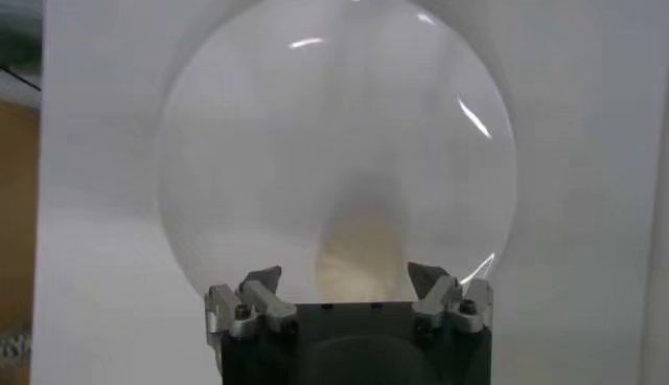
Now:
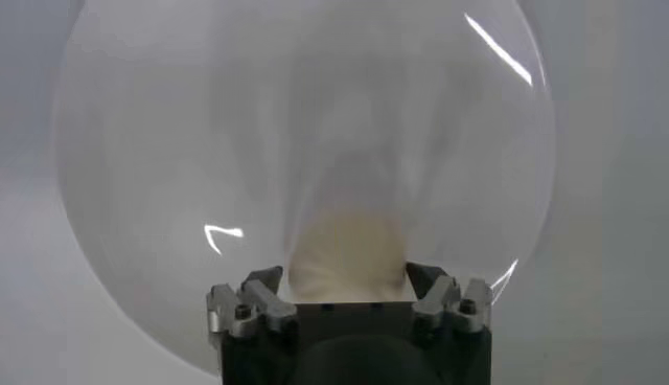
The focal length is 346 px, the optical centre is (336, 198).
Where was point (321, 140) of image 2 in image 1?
[342, 170]
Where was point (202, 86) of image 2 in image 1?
[258, 127]
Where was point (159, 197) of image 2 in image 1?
[220, 207]
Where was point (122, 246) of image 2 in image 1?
[191, 242]
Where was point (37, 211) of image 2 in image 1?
[129, 213]
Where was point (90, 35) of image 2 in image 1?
[186, 90]
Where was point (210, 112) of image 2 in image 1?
[262, 146]
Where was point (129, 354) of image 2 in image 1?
[186, 326]
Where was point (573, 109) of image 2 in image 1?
[534, 155]
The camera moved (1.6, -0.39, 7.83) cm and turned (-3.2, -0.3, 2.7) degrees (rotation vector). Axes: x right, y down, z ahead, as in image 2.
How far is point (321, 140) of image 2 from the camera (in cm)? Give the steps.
Same point in image 1: (342, 170)
Lens distortion: small
With the camera's turn undone = (342, 170) rotated by (3.2, 0.3, -2.7) degrees = (342, 150)
Disparity in x = 342 − 321 = 21 px
Pixels from centre = 342 − 336 = 6 px
Depth = (focal length × move right − pixels from centre × move ahead) ÷ disparity = (346 × 1.6 − 6 × 7.83) ÷ 21 = (553.6 − 46.98) ÷ 21 = 506.62 ÷ 21 = 24.1 cm
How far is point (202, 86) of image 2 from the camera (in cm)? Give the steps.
Same point in image 1: (258, 127)
Lens distortion: small
With the camera's turn undone = (258, 127) rotated by (3.2, 0.3, -2.7) degrees = (255, 110)
Disparity in x = 255 − 202 = 53 px
Pixels from centre = 255 − 336 = -81 px
Depth = (focal length × move right − pixels from centre × move ahead) ÷ disparity = (346 × 1.6 − (-81) × 7.83) ÷ 53 = (553.6 − (-634.23)) ÷ 53 = 1187.83 ÷ 53 = 22.4 cm
